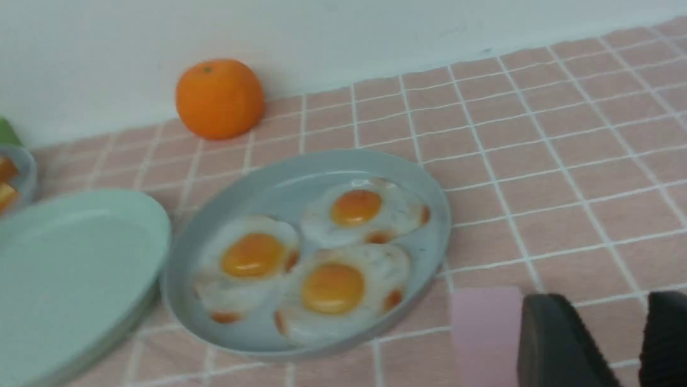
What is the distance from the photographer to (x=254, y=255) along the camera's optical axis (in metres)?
0.376

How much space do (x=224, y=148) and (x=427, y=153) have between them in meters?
0.187

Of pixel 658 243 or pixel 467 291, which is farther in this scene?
pixel 658 243

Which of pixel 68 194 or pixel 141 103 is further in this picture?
pixel 141 103

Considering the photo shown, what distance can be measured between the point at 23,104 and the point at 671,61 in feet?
1.959

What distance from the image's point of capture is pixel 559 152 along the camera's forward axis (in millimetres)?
407

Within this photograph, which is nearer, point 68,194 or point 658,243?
point 658,243

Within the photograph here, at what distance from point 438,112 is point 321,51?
0.456 feet

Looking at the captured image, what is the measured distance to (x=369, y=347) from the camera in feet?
1.022

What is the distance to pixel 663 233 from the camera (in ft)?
1.066

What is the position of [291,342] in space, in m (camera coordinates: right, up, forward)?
(-0.029, -0.083, 0.321)

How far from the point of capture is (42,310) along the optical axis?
0.397m

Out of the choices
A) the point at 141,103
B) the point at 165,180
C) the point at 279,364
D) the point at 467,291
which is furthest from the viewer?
the point at 141,103

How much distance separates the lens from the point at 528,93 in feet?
1.571

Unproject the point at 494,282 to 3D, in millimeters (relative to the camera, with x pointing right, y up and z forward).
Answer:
(87, -51, 327)

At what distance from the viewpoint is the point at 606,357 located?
273 mm

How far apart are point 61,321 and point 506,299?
0.933 feet

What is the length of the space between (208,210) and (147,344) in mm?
100

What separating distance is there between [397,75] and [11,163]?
353mm

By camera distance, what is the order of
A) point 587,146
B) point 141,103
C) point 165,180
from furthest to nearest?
point 141,103 > point 165,180 > point 587,146

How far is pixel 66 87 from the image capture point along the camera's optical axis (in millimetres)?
574

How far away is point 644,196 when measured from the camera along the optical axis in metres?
0.352

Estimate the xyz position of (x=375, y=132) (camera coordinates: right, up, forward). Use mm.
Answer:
(27, 51, 484)
